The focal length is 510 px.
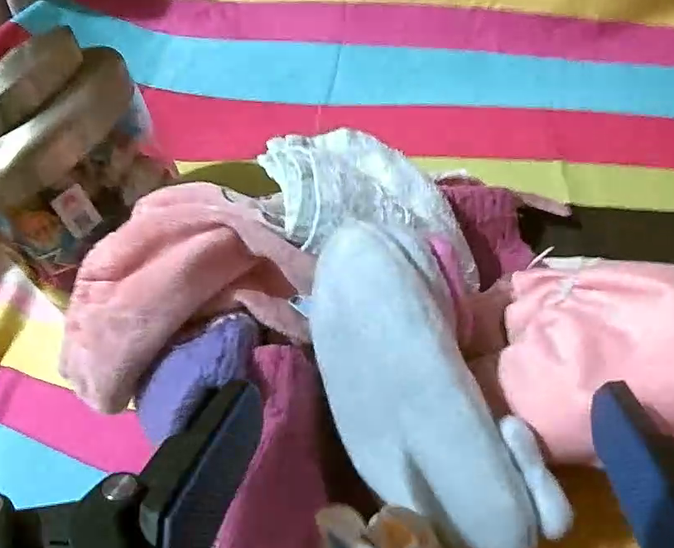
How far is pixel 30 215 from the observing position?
0.826 feet

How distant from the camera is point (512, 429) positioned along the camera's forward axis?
0.13m

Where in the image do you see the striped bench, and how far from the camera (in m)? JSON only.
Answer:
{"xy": [504, 62], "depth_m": 0.394}

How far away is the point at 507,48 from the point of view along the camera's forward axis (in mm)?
396

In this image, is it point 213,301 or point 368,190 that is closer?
point 213,301

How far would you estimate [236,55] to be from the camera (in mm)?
453

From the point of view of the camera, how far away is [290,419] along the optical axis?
16.7 cm

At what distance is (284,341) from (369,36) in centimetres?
34.1

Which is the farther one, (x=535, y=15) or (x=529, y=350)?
(x=535, y=15)

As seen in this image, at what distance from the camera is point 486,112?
0.37m

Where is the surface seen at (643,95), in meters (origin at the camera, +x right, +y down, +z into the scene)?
(0.244, -0.145, 0.340)

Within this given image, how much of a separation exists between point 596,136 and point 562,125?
28 millimetres

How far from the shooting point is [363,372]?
147 mm

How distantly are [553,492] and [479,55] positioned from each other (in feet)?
1.25

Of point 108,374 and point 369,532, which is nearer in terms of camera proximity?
point 369,532

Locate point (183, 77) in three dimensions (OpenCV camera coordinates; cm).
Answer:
(-15.4, -18.5, 45.2)

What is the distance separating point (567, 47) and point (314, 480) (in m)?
0.40

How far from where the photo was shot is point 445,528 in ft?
0.43
